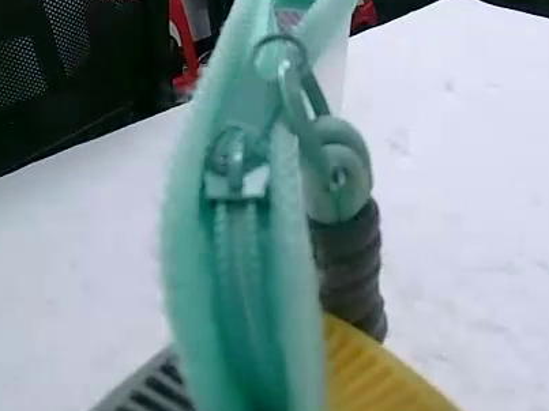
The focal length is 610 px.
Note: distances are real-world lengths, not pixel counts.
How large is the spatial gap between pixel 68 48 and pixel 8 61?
6.2cm

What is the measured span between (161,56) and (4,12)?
0.614 ft

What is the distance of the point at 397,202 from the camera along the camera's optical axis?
43.0 centimetres

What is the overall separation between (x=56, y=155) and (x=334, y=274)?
0.422 meters

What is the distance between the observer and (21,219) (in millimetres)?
444

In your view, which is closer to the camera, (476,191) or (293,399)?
(293,399)

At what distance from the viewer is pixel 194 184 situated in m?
0.101

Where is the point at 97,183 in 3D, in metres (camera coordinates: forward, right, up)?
(0.470, -0.133, 0.017)

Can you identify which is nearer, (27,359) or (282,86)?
(282,86)

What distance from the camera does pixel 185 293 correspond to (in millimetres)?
97

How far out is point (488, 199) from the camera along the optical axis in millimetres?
423

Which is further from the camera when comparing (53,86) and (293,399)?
(53,86)

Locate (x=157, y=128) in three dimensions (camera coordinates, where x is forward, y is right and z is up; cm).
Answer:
(53.1, -10.0, 6.6)

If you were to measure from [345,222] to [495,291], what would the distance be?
250 mm

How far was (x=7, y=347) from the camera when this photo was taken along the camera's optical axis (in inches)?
13.78

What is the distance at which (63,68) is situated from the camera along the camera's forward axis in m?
0.660

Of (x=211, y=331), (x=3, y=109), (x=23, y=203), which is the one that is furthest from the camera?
(x=3, y=109)

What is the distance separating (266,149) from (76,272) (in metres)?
0.316

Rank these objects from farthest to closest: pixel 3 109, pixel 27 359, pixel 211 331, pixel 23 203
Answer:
1. pixel 3 109
2. pixel 23 203
3. pixel 27 359
4. pixel 211 331

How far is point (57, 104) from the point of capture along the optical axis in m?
0.677

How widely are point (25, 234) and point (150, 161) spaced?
0.107 meters

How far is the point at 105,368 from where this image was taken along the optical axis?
1.082ft

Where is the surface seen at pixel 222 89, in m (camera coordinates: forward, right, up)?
(0.110, -0.009, 0.021)
